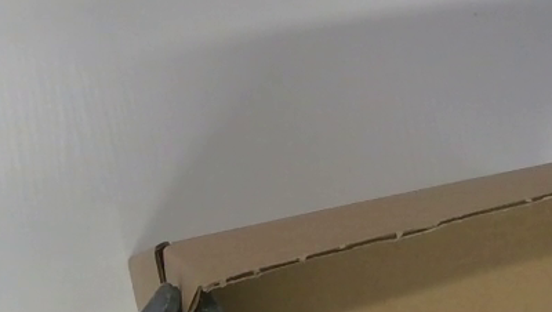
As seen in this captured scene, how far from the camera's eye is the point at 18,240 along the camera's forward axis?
32.3 cm

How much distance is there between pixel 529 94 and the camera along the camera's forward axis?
43.4 cm

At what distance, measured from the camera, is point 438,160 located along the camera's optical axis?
40.7cm

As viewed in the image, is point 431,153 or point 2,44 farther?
point 431,153

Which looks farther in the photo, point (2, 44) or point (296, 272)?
point (2, 44)

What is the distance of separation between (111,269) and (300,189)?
0.413ft

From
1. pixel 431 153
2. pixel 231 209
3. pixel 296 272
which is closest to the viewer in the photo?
pixel 296 272

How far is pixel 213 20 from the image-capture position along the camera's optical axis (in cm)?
37.8

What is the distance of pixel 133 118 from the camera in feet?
1.159

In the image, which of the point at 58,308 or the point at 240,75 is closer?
the point at 58,308

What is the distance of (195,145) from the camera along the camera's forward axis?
36.1 cm

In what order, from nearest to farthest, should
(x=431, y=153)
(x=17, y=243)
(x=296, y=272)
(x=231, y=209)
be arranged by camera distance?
(x=296, y=272)
(x=17, y=243)
(x=231, y=209)
(x=431, y=153)

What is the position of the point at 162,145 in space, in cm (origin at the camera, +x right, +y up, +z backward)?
(-6.9, 0.6, -35.6)

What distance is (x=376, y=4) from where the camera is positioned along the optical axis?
41.2cm

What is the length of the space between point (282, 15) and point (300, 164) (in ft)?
0.313

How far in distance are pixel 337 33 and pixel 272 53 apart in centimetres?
4.6

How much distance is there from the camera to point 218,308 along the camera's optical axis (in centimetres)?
12.1

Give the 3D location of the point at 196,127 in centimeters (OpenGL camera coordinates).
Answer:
(-4.9, 1.7, -36.3)

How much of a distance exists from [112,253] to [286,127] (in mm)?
132

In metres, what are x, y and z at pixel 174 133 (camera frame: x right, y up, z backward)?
(-0.062, 0.013, -0.359)

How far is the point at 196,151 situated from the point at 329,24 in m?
0.121

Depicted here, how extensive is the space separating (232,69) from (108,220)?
4.72 inches

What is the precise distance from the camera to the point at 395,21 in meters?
0.414
